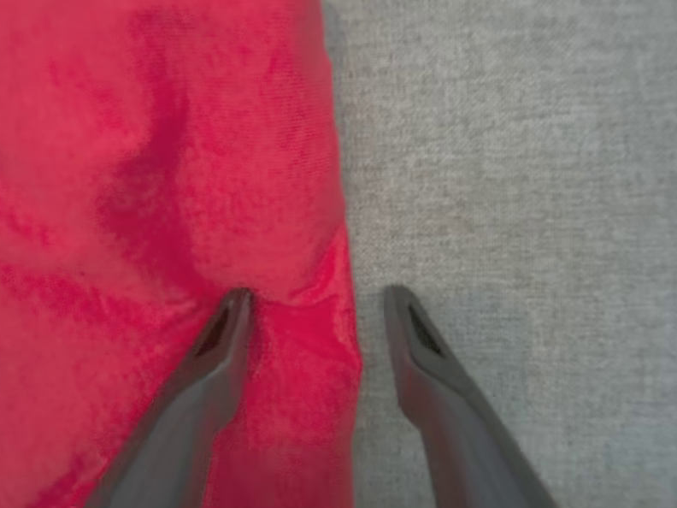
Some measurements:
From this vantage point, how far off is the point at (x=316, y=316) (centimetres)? 9.8 cm
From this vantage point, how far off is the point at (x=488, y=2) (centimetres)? 9.6 cm
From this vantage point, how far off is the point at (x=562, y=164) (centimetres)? 9.5 cm
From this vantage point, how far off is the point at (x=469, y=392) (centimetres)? 7.8 cm
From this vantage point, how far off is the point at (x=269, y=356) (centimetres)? 9.9 cm
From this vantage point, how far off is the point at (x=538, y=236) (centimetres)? 9.5 cm
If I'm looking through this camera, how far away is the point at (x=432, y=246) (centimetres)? 9.7 cm
